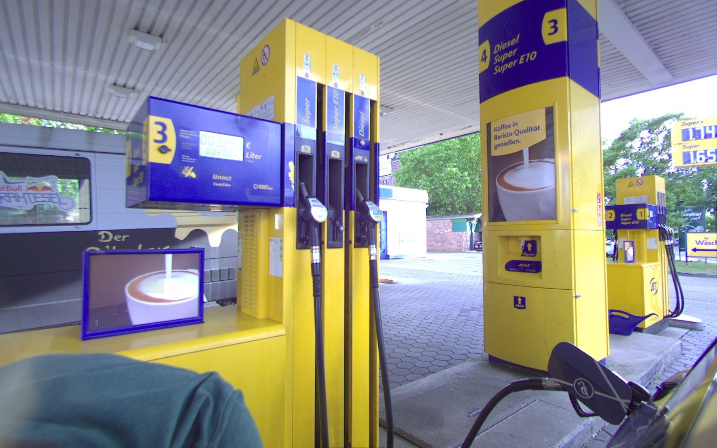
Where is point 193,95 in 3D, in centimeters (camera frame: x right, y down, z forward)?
(-54, -41, 126)

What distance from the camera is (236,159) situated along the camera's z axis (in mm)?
1301

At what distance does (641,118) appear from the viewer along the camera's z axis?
75.3ft

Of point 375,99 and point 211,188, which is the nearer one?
point 211,188

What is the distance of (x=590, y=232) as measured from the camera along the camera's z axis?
3.45 meters

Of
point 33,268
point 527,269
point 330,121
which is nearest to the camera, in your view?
point 330,121

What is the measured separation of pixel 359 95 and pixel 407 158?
40.9m

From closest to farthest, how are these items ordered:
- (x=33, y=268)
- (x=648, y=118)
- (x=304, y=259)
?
(x=33, y=268), (x=304, y=259), (x=648, y=118)

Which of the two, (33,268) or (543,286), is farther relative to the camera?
(543,286)

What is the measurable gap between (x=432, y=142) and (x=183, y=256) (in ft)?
32.6

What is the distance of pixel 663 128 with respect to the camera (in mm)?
22153

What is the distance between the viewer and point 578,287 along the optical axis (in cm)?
1120

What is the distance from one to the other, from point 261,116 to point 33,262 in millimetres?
4018

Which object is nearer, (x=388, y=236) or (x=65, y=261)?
(x=65, y=261)

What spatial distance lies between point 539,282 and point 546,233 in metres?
10.0

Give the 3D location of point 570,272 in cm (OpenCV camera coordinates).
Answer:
(942, 220, 1612)

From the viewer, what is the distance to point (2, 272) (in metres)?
3.86

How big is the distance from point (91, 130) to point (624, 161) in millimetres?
27819

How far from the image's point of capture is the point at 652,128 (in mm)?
22210

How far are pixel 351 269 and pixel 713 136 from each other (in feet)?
56.6

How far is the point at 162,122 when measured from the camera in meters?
1.25

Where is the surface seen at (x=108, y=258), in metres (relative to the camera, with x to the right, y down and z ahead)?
(-2.95, 0.45, 4.45)

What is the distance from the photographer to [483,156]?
3.86 metres
